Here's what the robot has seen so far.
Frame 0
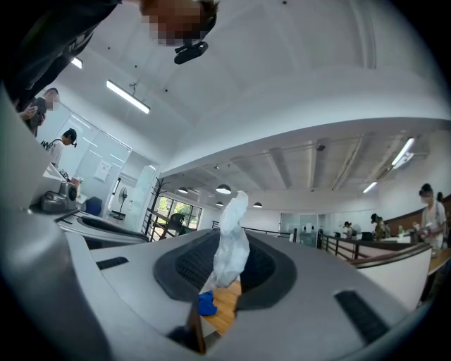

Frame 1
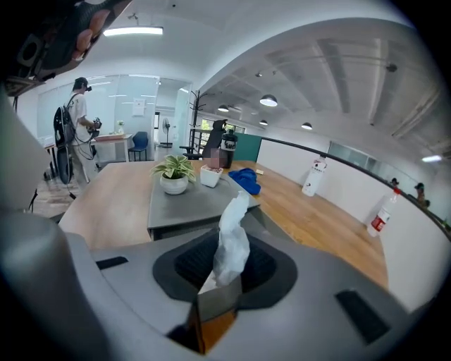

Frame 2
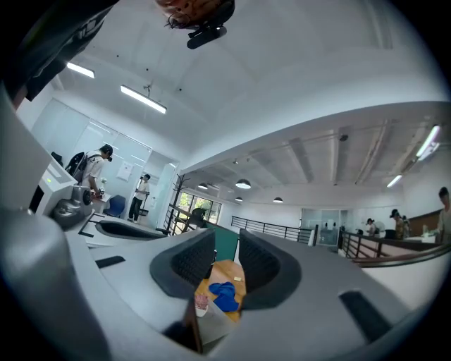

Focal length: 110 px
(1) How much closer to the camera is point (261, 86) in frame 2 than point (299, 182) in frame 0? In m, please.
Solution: 3.10 m
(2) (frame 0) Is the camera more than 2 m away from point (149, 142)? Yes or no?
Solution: yes
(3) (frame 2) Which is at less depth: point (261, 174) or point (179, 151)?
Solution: point (179, 151)
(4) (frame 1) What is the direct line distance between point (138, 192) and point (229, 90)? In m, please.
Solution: 6.00 m
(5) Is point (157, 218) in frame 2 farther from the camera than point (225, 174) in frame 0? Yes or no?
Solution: no
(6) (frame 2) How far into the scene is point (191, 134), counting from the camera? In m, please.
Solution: 3.65 m
